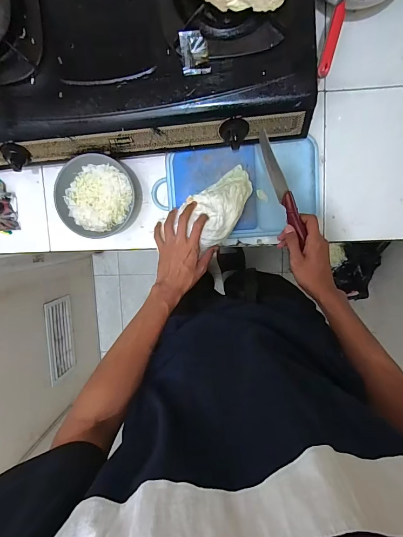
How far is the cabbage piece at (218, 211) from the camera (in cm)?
61.2
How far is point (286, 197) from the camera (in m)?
0.53
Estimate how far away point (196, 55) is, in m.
0.51
